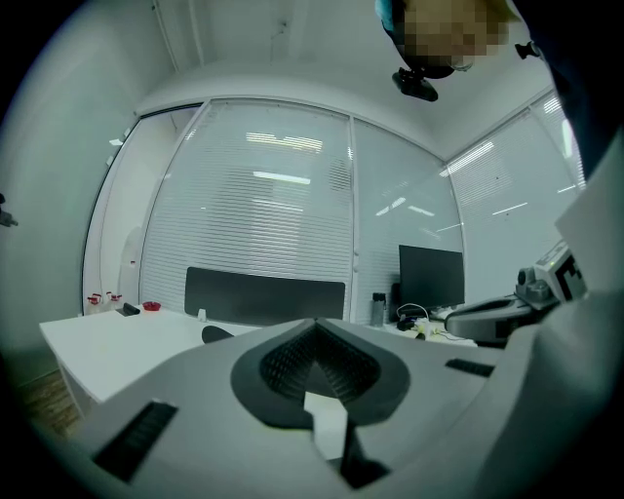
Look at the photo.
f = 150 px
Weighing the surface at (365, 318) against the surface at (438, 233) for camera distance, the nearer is the surface at (365, 318).
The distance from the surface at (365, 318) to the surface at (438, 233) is 96.0 centimetres.
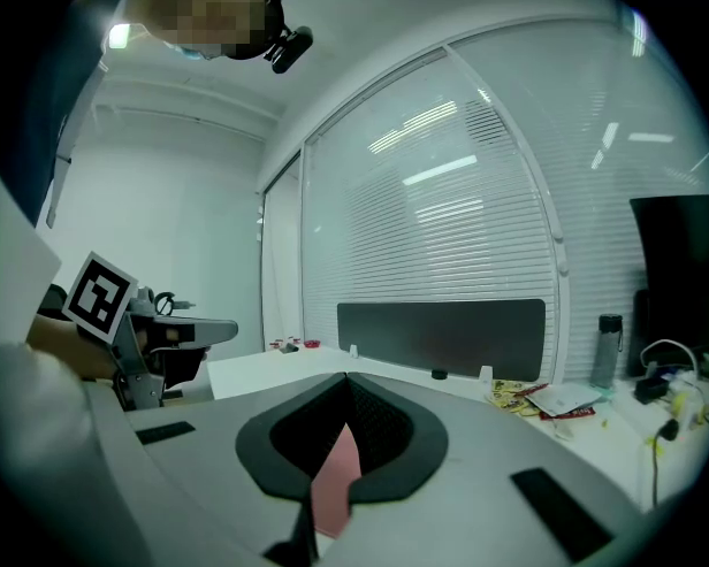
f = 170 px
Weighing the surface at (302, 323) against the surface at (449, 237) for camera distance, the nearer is the surface at (449, 237).
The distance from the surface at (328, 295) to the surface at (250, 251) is 140.8 centimetres.
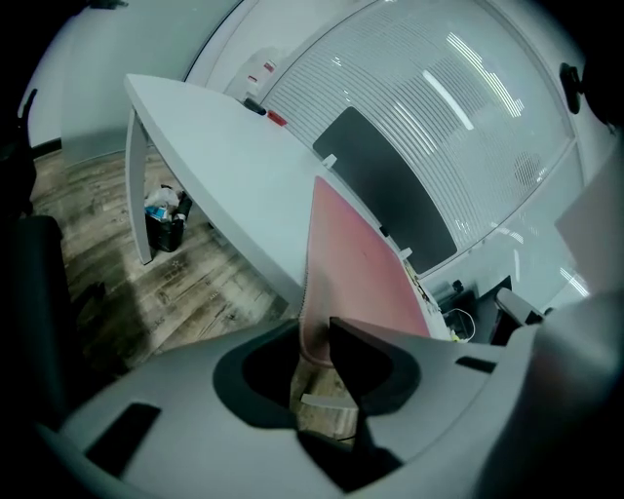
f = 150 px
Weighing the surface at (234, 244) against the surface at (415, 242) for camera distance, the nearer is the surface at (234, 244).
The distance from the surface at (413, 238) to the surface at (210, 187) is 73.9 centimetres.
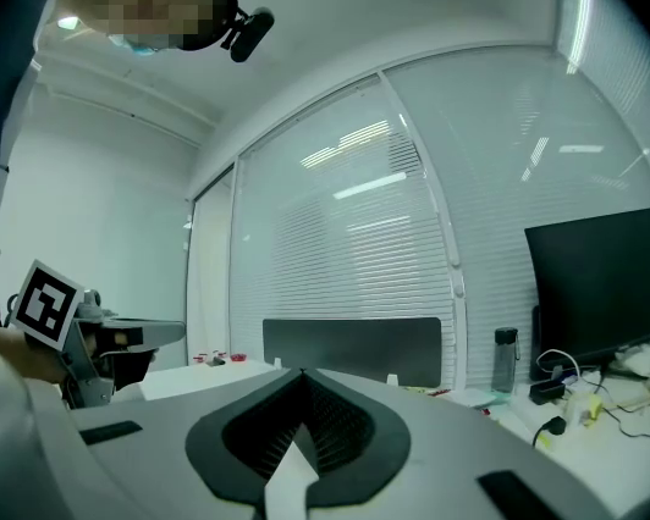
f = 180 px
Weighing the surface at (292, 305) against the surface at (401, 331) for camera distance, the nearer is the surface at (401, 331).
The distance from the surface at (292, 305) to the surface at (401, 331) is 51.1 centimetres.
